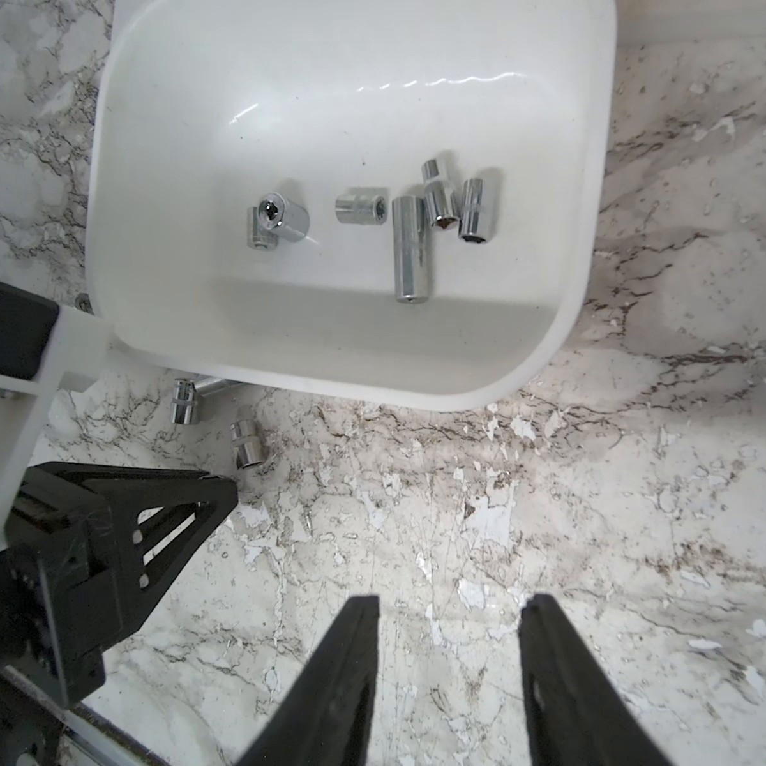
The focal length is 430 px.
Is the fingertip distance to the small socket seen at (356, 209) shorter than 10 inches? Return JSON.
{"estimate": true}
